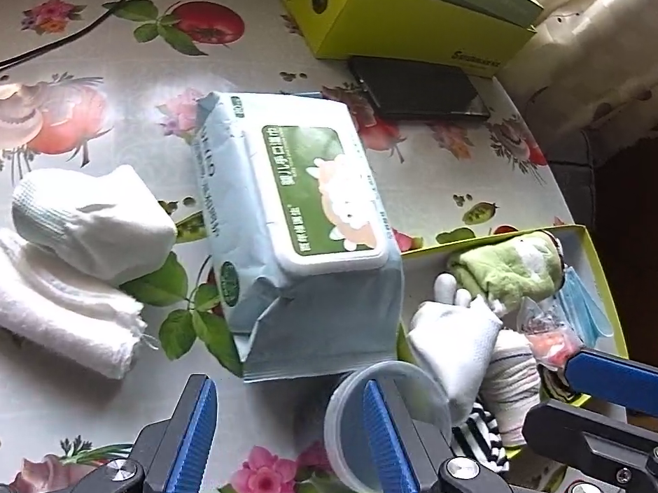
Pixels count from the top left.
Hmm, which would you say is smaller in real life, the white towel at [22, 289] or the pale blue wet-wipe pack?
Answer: The white towel
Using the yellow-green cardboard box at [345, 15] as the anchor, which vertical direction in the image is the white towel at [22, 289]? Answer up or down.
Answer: Down
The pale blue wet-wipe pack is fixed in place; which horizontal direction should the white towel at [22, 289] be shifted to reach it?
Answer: Right
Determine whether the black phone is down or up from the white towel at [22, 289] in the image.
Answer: Up
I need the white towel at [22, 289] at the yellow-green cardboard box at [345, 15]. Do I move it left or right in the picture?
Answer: Right
